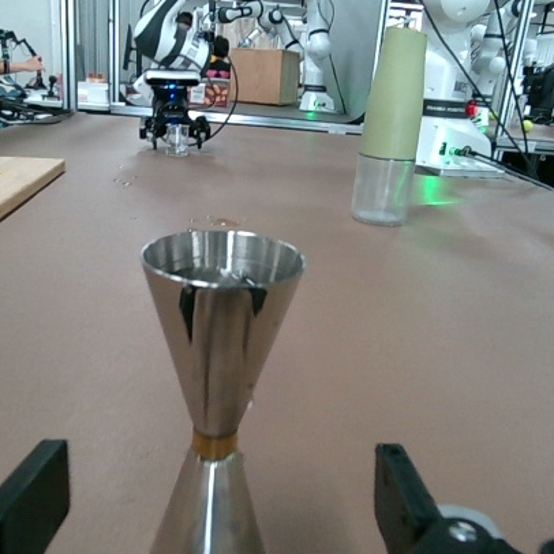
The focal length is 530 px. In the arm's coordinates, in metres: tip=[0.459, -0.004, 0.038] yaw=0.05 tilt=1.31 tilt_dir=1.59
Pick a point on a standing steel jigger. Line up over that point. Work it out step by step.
Standing steel jigger: pixel (219, 390)
Going straight down, the gripper lands at: (224, 452)
Offset right in the picture ≈ -0.002 m
Offset up in the picture ≈ 0.000 m
Picture right, in the arm's axes = (cos(yaw), sin(yaw)) = (cos(0.05), sin(0.05)) = (0.999, 0.050)
Picture up, in the arm's axes = (-sin(yaw), cos(yaw)) = (-0.050, 0.999)
Move = offset right · picture right + offset up · picture up = -0.002 · (0.999, 0.050) + 0.000 · (-0.050, 0.999) = (-0.002, 0.000) m
Target = tip + move = (0.459, -0.004) + (-0.002, 0.000) = (0.457, -0.004) m
Distance to move = √((-0.002)² + 0.000²) = 0.002 m
Lined up before the move (within 0.02 m)? 0.002 < 0.02, so yes
